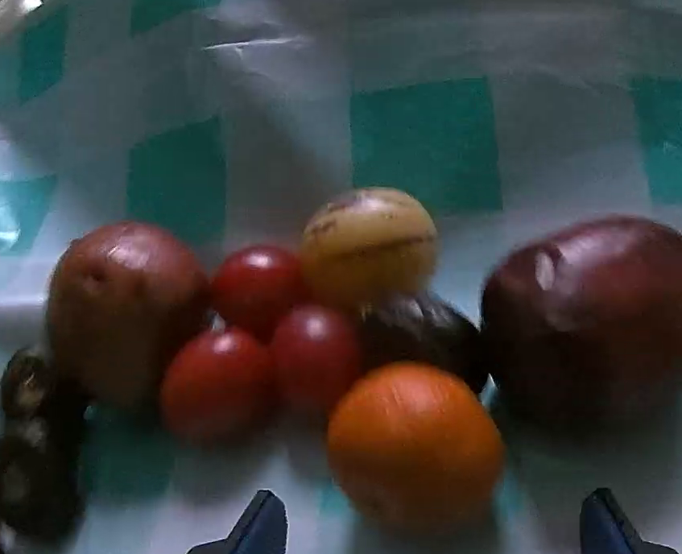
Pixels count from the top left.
Between pixel (332, 30) and pixel (458, 298), the nearer to the camera turns out to be pixel (458, 298).
Between pixel (487, 518) and pixel (30, 332), the nearer to the camera turns out to be pixel (487, 518).
Between pixel (364, 145) and pixel (532, 538), the nearer to the camera turns out to be pixel (532, 538).
The distance from the camera to pixel (378, 50) comes out to 7.6 in.
The estimated distance from pixel (30, 332) to pixel (487, 518) is 7.5 in.
